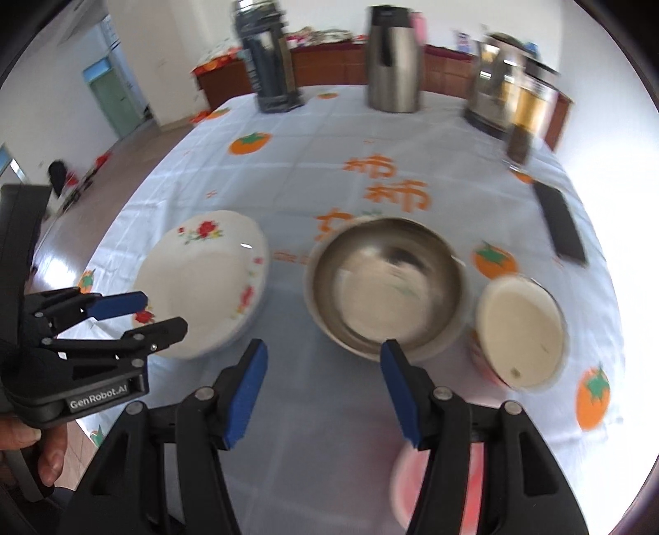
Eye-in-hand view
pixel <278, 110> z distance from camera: 499 mm
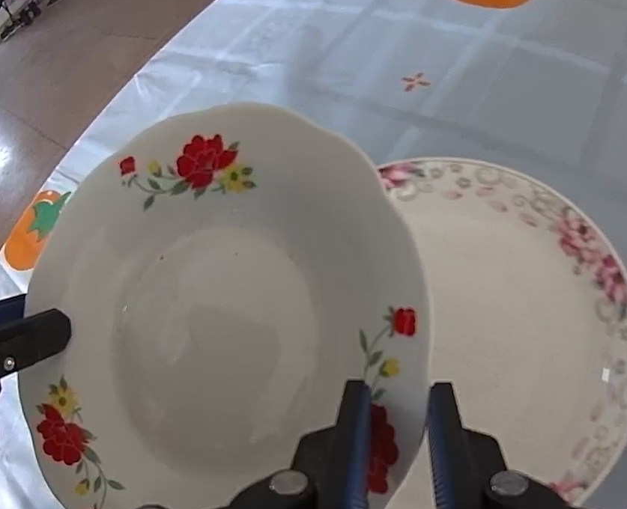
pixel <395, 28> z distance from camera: 332 mm
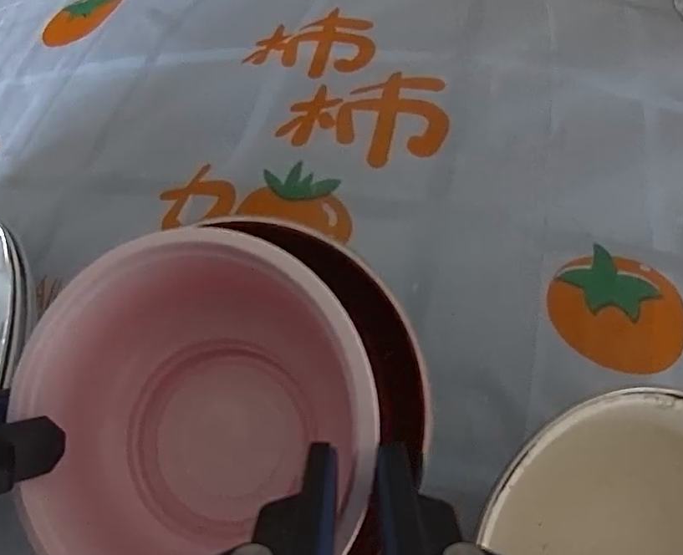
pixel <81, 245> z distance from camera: 252 mm
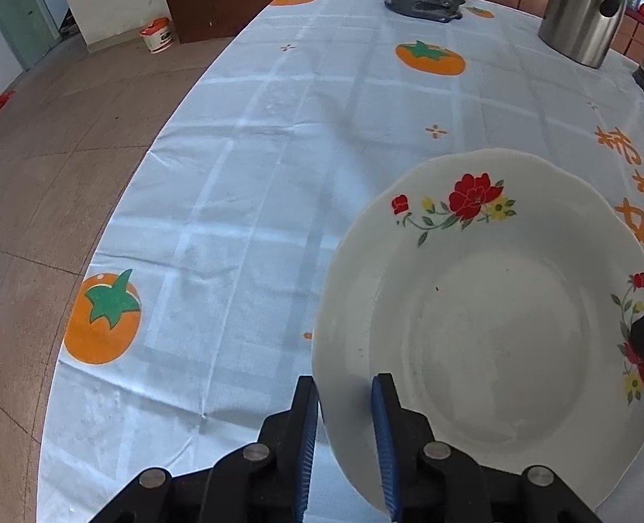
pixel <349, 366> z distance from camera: 121 mm
